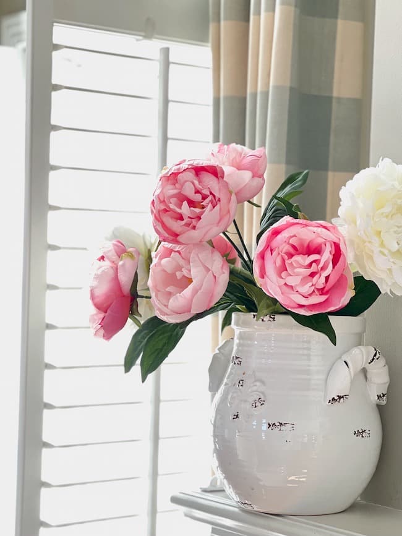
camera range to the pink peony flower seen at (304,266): 1.28 meters.
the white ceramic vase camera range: 1.36 meters.
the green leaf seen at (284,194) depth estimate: 1.43 meters.
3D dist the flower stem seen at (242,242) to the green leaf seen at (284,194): 0.08 meters.
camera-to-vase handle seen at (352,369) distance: 1.37 meters.
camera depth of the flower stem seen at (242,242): 1.41 meters.
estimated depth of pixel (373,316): 1.48 meters.
